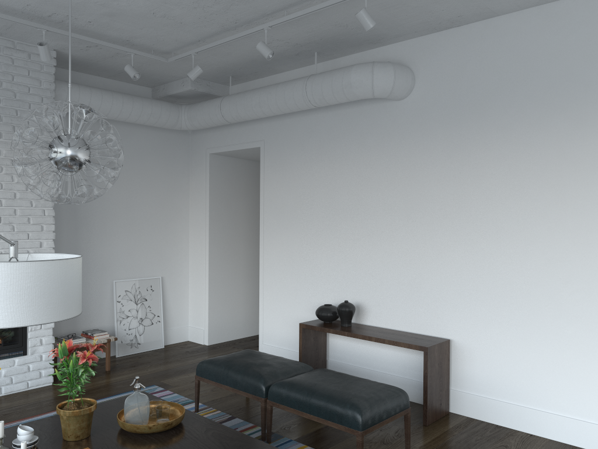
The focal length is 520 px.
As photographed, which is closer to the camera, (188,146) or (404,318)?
(404,318)

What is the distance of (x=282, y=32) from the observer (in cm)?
448

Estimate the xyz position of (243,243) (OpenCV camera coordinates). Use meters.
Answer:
(-0.75, 0.26, 7.03)

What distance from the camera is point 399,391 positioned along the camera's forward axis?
11.6 feet

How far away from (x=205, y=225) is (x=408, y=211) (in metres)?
2.96

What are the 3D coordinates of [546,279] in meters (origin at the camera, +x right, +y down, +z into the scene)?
(1.84, 0.41, 3.85)

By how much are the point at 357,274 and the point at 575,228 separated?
197cm

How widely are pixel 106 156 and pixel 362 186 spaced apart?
273 centimetres

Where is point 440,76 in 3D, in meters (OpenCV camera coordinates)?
(1.21, -1.27, 4.43)

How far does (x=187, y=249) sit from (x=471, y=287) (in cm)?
388

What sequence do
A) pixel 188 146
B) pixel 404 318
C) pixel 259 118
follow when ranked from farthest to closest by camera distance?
1. pixel 188 146
2. pixel 259 118
3. pixel 404 318

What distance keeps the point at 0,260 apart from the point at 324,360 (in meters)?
3.74

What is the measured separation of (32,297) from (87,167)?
1196mm

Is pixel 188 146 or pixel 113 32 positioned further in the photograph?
pixel 188 146

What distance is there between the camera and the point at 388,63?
4.49 m

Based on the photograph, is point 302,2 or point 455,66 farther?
point 455,66

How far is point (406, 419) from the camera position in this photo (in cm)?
357

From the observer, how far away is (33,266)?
161 cm

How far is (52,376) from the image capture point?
16.4ft

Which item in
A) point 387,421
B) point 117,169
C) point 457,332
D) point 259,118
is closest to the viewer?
point 117,169

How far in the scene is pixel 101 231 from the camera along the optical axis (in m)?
5.96

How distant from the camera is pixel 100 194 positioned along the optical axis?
2.89 metres

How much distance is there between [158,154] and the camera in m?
6.50
